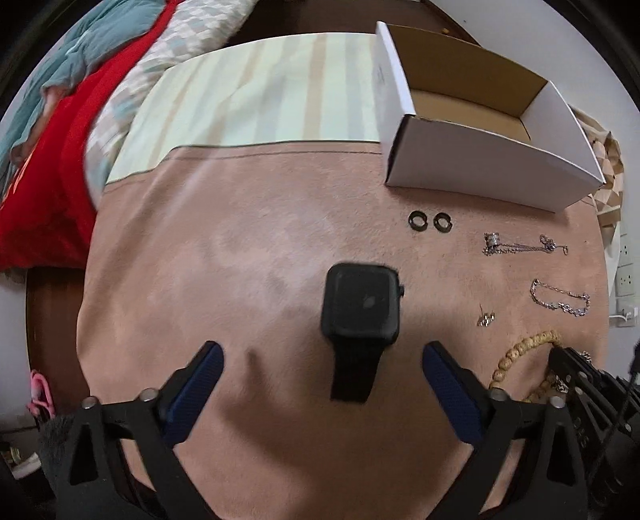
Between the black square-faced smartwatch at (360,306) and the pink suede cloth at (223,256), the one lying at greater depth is the pink suede cloth.
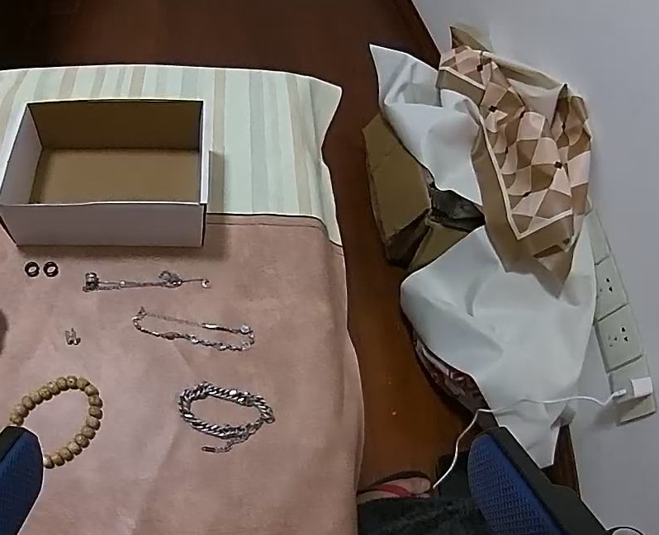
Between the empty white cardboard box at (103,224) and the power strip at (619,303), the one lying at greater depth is the power strip.
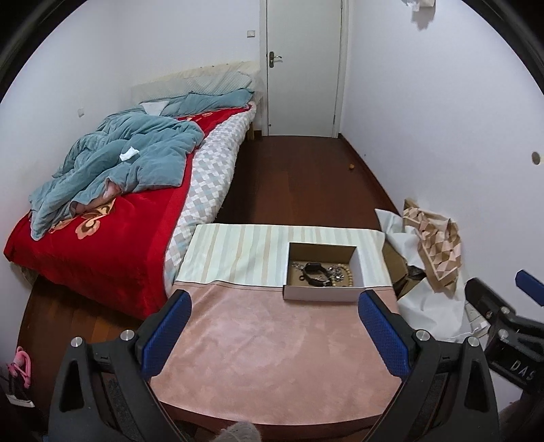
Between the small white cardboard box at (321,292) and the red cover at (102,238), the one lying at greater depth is the red cover.
